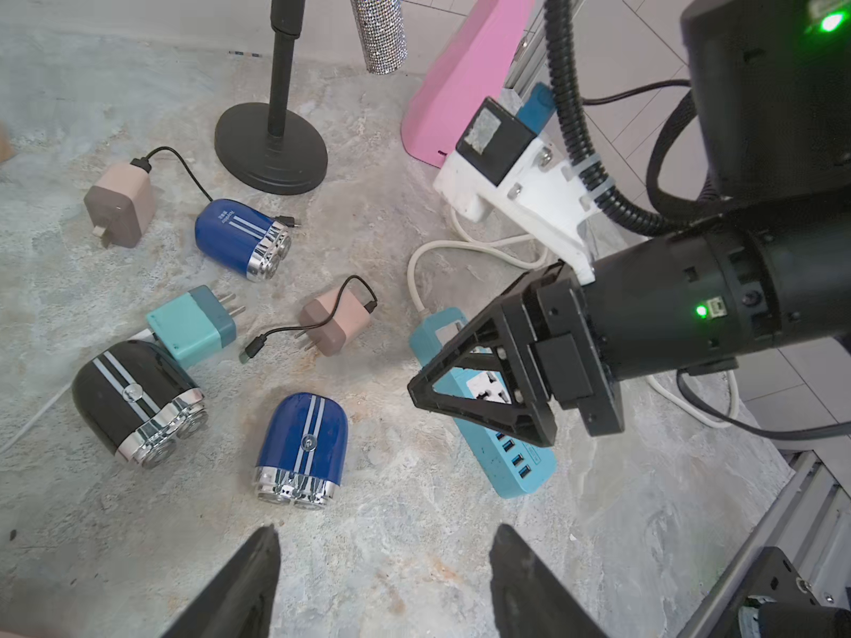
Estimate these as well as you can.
| side shift to align with the black striped shaver seen at column 134, row 395 | Left: 15.0cm |
| the black striped shaver seen at column 134, row 395 approach depth from the jaw tips | 11.4cm |
